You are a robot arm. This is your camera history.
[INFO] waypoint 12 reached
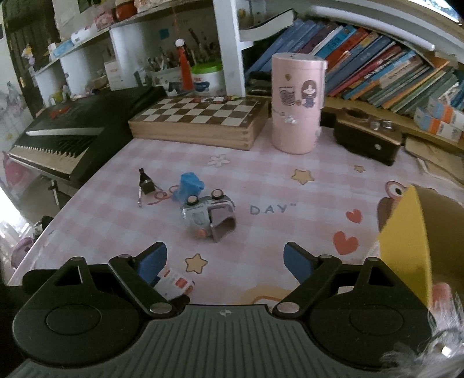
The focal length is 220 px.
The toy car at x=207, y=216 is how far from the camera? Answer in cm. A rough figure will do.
24 centimeters or so.

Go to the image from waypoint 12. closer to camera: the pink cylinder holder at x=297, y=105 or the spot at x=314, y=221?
The spot at x=314, y=221 is nearer the lens.

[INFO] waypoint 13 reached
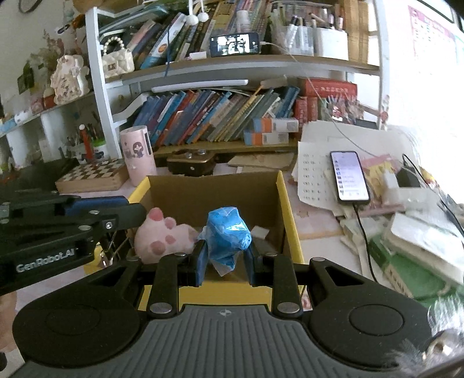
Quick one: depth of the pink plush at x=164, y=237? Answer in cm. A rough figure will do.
30 centimeters or so.

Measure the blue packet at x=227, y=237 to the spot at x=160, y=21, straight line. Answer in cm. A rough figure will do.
75 centimeters or so.

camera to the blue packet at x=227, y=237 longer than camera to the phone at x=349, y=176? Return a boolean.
false

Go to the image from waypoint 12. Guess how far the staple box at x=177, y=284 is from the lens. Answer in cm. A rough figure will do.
Its depth is about 20 centimeters.

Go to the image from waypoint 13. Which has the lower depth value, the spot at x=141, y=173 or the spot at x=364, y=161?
That would be the spot at x=364, y=161.

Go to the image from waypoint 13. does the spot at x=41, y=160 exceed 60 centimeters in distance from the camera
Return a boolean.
true

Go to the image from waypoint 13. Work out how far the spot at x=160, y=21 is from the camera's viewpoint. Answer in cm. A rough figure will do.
Somewhere near 53 centimeters.

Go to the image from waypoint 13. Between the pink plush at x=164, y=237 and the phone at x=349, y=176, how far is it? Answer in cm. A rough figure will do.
40 centimeters

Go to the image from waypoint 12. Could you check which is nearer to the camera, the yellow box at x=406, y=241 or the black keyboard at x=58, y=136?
Closer: the yellow box

